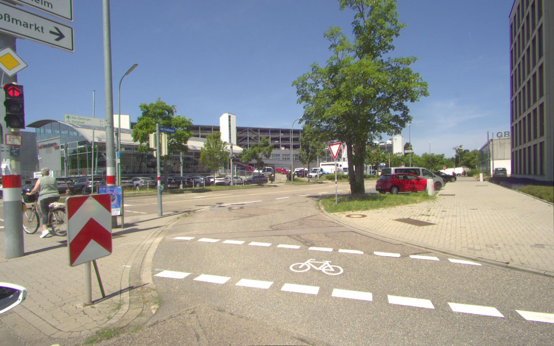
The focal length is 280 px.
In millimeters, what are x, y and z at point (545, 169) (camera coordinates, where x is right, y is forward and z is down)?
(25145, 26594, -775)

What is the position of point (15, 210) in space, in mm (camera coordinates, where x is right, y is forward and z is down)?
(-12564, 13579, 1488)

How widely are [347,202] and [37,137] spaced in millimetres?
73699

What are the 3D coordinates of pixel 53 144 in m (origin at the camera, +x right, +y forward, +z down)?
(-38.77, 48.98, -5.54)

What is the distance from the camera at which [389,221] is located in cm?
930

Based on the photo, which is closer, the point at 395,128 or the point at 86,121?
the point at 86,121

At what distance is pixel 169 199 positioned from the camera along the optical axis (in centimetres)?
1914

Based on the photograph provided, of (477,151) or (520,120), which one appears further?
(477,151)

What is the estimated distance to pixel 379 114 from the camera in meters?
15.8

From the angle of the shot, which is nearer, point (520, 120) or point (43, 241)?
point (43, 241)

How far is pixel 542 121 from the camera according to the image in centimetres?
2735

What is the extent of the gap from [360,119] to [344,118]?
11.8 feet

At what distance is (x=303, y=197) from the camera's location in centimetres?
2001

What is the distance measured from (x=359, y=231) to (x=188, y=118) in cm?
2066

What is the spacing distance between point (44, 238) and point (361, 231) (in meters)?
8.41

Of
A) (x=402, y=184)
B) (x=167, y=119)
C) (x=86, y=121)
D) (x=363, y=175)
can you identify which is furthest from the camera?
(x=167, y=119)

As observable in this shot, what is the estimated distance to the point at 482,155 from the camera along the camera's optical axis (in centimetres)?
7739

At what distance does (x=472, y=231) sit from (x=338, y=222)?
3.75 meters

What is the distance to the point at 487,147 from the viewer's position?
64759mm

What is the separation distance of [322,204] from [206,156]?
961 inches

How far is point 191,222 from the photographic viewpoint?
9.56m

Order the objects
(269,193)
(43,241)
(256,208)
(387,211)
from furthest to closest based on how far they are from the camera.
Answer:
(269,193), (256,208), (387,211), (43,241)

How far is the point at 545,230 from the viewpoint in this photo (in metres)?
7.23
